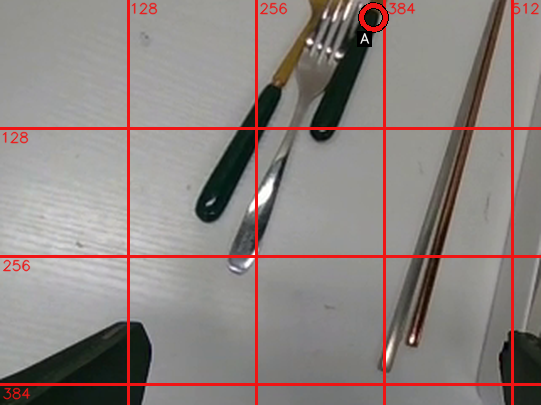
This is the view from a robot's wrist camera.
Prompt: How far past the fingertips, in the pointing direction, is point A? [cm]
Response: 26.8

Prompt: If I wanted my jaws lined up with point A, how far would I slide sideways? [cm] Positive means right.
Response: 1.9

